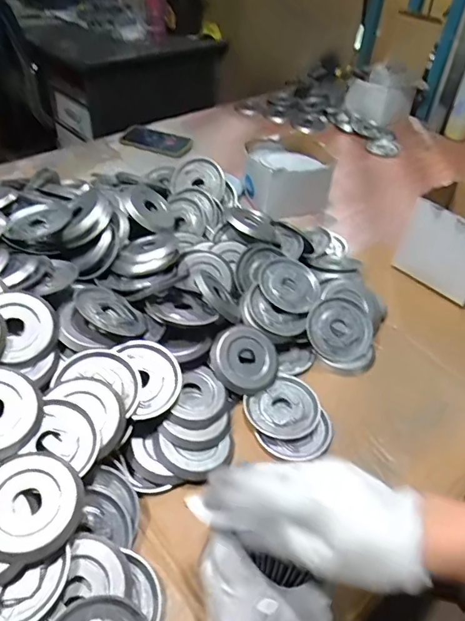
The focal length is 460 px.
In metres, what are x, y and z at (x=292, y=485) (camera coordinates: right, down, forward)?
(0.046, 0.135, 0.355)

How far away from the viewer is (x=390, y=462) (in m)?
0.494

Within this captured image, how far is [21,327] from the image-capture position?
479 mm

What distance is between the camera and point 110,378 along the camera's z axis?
1.555 feet

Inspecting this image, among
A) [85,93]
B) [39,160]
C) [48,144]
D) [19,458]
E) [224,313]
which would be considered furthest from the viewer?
[48,144]

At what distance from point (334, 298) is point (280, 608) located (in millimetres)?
382

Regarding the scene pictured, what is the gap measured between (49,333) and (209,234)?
29.5 centimetres

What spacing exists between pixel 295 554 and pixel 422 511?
96 millimetres

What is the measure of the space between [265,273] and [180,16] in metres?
2.079

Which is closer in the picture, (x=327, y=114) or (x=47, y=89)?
(x=327, y=114)

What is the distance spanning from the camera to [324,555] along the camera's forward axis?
31.0cm

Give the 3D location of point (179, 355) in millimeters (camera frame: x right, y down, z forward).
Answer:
(-59, 50, 509)

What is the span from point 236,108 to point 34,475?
1.350 m

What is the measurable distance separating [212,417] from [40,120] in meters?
2.170

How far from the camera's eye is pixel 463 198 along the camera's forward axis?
795 mm

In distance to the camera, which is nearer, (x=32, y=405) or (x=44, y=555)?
(x=44, y=555)

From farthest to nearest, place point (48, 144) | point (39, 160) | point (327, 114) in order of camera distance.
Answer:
point (48, 144), point (327, 114), point (39, 160)

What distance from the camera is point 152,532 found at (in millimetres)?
432

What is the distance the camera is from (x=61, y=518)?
0.370 metres

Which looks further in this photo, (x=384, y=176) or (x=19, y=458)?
(x=384, y=176)

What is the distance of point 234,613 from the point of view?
0.325m

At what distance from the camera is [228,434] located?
0.495 meters

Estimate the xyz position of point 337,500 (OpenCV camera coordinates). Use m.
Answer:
(0.077, 0.139, 0.337)
